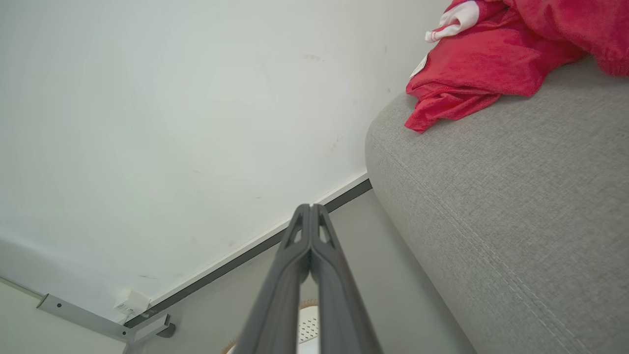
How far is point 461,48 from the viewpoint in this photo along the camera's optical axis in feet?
0.811

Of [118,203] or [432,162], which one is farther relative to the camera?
[118,203]

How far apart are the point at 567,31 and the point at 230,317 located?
0.912 m

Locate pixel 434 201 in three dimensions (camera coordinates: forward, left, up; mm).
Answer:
(250, -125, -6)

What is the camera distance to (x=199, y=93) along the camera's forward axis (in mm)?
567

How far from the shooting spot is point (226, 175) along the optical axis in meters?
0.697

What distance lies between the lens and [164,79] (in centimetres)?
53.9

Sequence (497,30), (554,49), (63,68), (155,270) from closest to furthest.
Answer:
(554,49) < (497,30) < (63,68) < (155,270)

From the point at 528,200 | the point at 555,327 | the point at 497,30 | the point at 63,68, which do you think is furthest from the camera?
the point at 63,68

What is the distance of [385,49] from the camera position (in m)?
0.569

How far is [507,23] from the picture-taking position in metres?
0.227

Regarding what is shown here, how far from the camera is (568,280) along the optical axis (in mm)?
142

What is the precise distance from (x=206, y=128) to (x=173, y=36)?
20.5 centimetres

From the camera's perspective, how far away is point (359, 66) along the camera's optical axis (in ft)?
1.911

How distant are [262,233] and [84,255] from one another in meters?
0.613

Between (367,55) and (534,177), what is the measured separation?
1.679 feet

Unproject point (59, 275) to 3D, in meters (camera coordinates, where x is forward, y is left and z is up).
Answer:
(0.817, 0.929, -0.290)

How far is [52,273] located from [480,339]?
1257 mm

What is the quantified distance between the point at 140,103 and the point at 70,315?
705 millimetres

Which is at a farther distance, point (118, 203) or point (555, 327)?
point (118, 203)

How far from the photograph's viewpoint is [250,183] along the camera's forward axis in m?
0.723

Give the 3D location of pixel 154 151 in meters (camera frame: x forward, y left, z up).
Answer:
(0.627, 0.425, 0.119)

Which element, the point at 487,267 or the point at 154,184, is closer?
the point at 487,267
